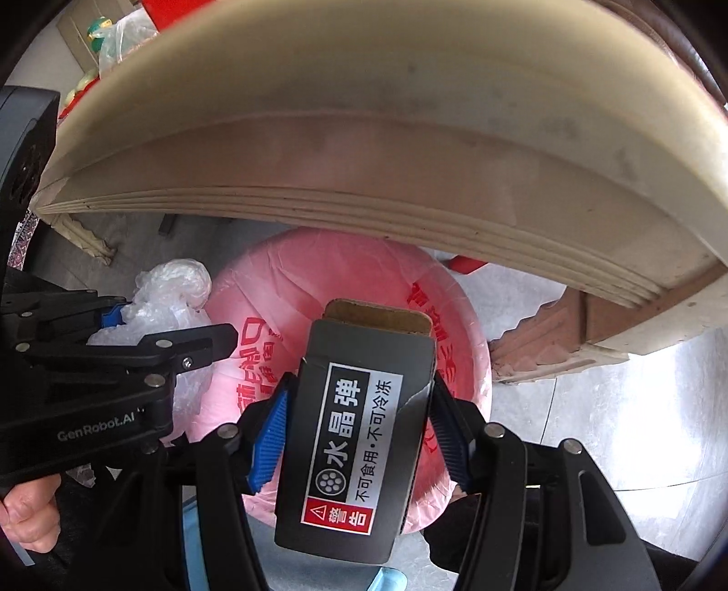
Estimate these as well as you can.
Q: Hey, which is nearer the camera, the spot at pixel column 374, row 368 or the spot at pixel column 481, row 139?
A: spot at pixel column 481, row 139
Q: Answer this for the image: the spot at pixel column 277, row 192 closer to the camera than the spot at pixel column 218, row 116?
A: No.
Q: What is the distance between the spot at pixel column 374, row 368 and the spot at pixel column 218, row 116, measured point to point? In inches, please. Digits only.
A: 4.0
